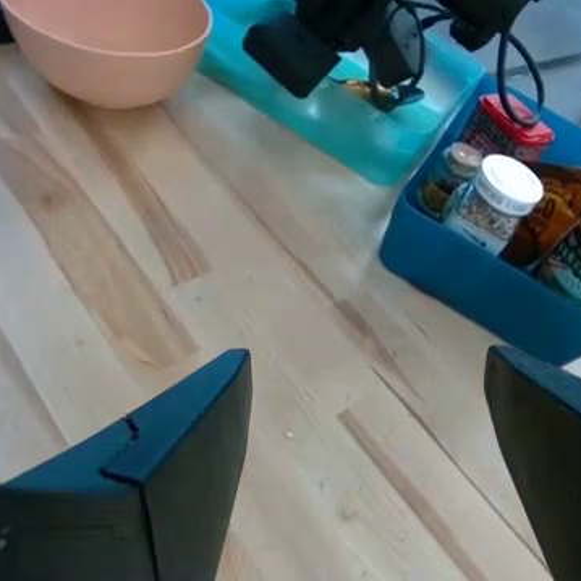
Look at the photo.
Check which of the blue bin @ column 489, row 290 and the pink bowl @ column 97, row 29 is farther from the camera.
My answer is the pink bowl.
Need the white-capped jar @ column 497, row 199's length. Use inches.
My estimate is 2.4 in.
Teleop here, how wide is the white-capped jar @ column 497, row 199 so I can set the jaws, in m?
That'd be about 0.040 m.
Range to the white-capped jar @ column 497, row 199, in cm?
The camera is 33.4 cm from the white-capped jar @ column 497, row 199.
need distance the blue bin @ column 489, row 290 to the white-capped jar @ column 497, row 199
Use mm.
That's roughly 72 mm.
